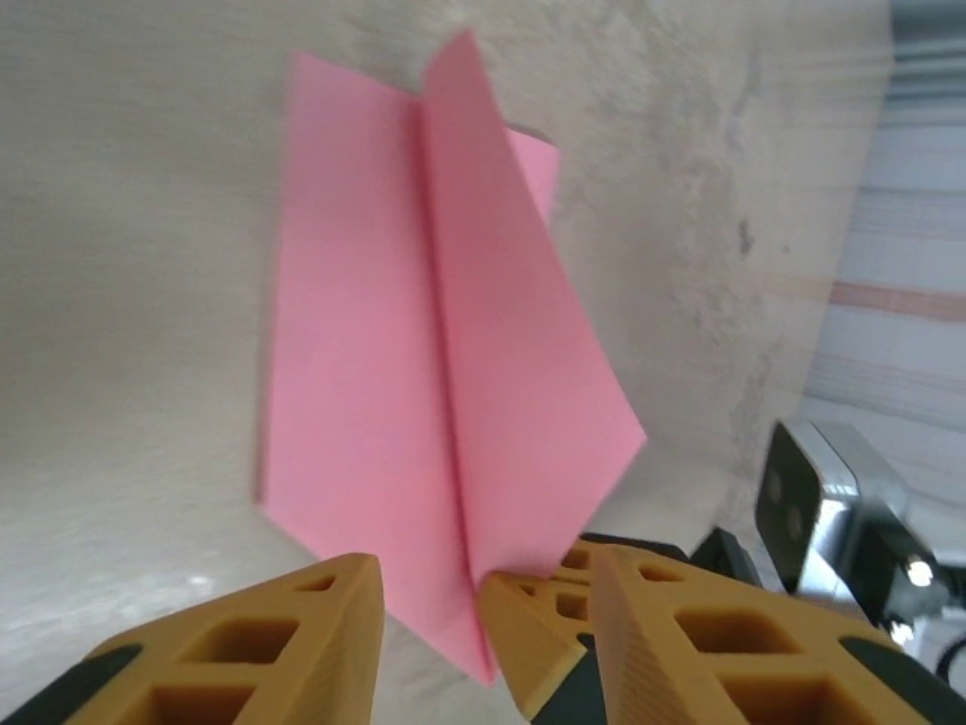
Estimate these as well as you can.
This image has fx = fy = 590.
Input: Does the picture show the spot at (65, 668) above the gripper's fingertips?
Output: no
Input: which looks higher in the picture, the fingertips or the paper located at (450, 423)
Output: the paper located at (450, 423)
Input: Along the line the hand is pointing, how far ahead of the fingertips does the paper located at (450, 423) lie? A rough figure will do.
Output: about 0.09 m
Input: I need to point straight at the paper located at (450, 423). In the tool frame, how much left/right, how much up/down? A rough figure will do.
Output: left 0.01 m, down 0.03 m
